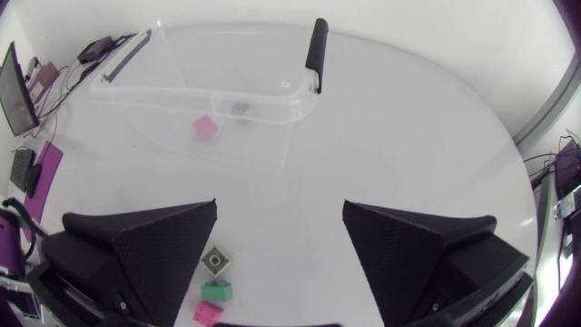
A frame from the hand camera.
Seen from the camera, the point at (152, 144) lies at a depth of 334 millimetres.
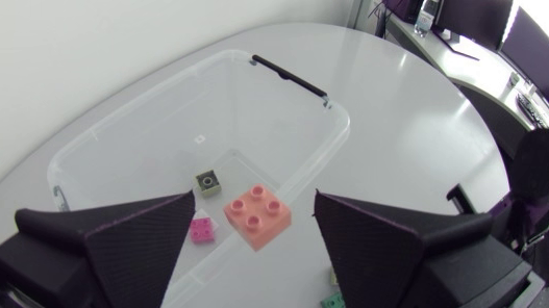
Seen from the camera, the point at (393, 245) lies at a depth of 54 millimetres.
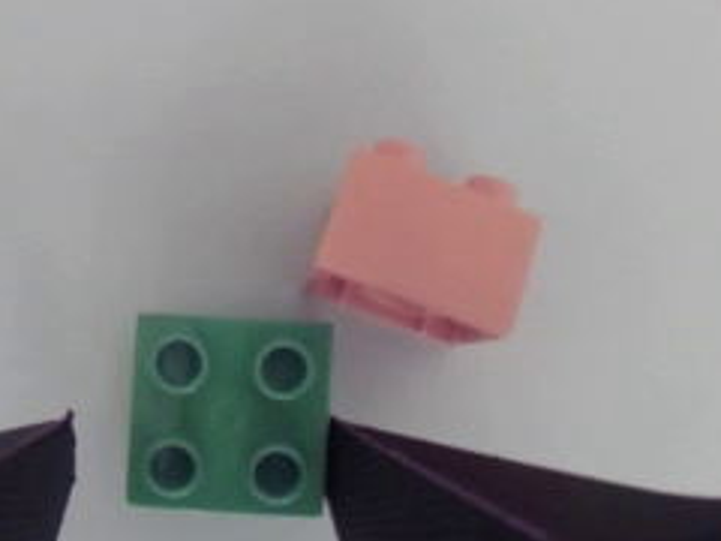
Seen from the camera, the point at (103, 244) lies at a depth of 122 millimetres.
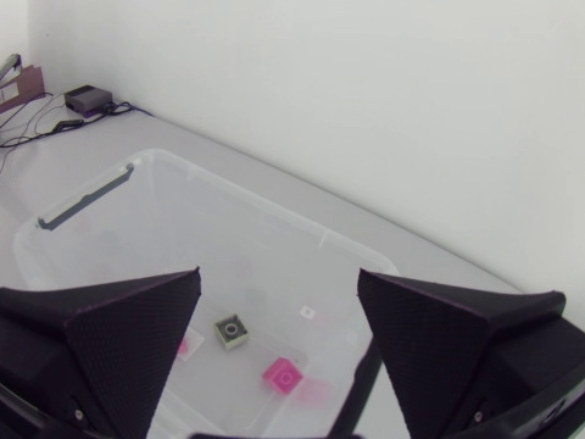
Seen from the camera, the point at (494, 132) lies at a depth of 347 millimetres.
